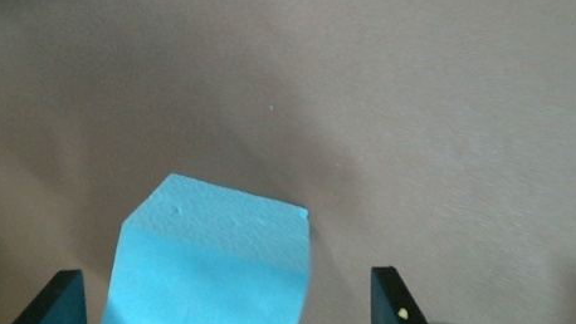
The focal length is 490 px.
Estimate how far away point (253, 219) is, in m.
0.175
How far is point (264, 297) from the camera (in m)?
0.139
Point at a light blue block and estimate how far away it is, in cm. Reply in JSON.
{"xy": [209, 284], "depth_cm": 14.0}
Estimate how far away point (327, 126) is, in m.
0.196
